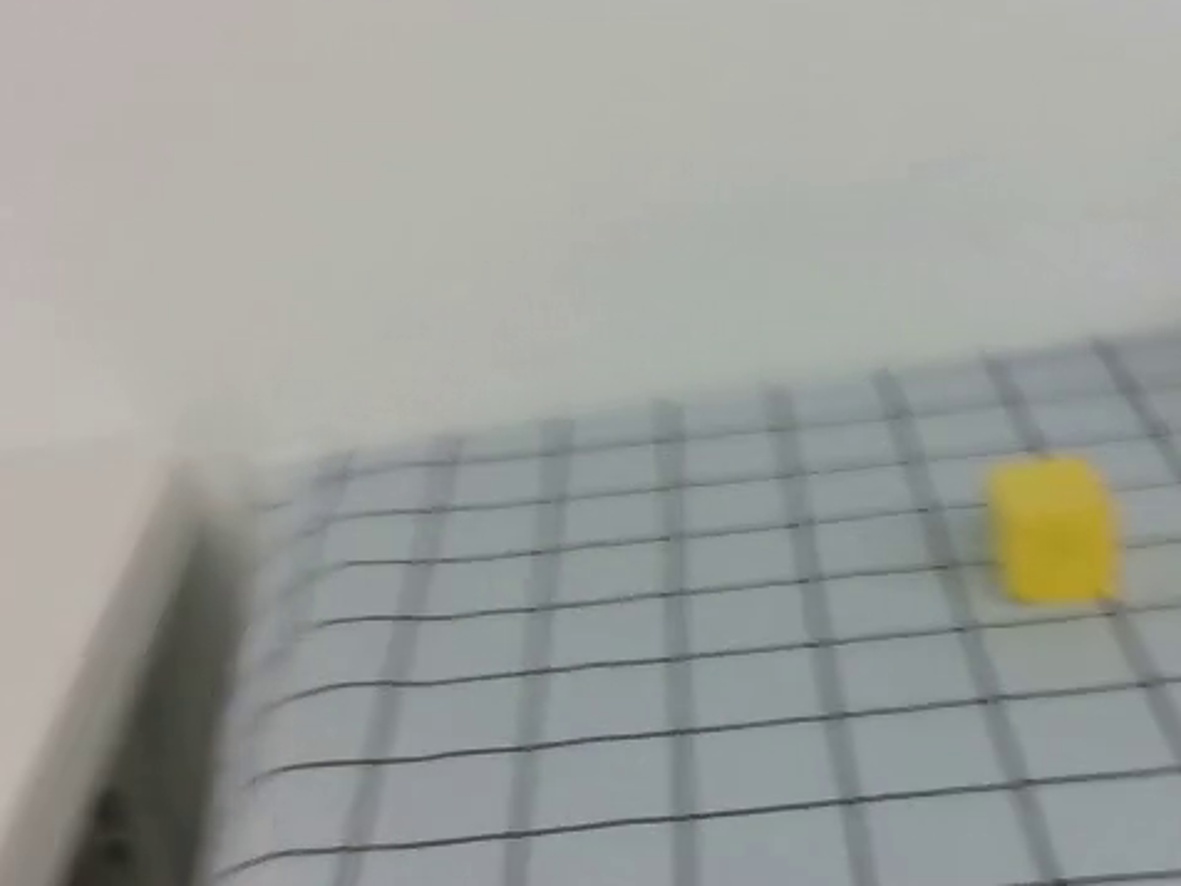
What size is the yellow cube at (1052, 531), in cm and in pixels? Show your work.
True span ≈ 4.8 cm
Opposite edges: (1049, 460), (1056, 599)
Span in the image = sqrt((1056 - 1049)^2 + (599 - 460)^2) = 139 px
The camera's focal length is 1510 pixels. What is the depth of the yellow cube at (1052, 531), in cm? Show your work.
Depth = focal length * true span / span in the image = 1510 * 4.8 / 139 = 52.1 cm
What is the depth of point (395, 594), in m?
0.577
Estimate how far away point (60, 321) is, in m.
0.653
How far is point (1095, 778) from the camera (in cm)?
44.3
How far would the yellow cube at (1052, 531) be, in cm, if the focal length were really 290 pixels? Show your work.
Depth = focal length * true span / span in the image = 290 * 4.8 / 139 = 10.0 cm
